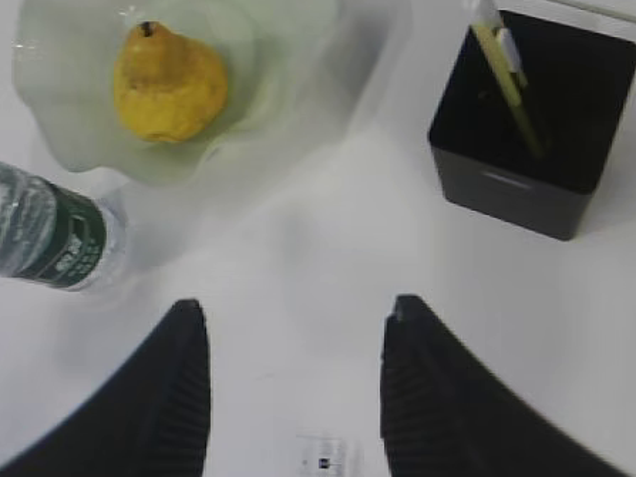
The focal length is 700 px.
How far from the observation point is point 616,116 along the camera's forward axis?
1.001ft

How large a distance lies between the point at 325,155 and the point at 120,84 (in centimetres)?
13.4

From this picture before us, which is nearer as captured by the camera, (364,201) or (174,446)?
(174,446)

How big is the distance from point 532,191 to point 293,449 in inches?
7.93

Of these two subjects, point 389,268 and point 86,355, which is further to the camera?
point 86,355

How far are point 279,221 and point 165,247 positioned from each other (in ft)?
0.259

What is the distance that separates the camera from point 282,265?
1.426 ft

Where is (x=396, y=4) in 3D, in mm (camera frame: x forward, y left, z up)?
(450, -52, 153)

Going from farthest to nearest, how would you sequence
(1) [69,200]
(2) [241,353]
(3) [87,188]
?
(3) [87,188], (2) [241,353], (1) [69,200]

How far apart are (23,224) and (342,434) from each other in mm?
208

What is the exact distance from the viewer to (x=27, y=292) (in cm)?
47.8

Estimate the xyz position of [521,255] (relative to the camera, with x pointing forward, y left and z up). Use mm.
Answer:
(399, -114, -9)

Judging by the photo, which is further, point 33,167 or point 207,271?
point 33,167

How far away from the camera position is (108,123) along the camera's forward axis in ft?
1.482

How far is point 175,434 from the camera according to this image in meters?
0.093

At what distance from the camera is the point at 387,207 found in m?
0.424

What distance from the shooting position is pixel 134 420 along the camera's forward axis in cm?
8.2

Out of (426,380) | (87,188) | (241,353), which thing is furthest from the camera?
(87,188)

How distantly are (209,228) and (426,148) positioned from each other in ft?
0.482

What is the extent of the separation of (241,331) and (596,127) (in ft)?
0.766

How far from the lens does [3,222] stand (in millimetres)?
350

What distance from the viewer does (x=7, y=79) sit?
52.0cm

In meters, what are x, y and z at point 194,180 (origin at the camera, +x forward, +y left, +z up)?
(0.460, 0.082, 0.039)
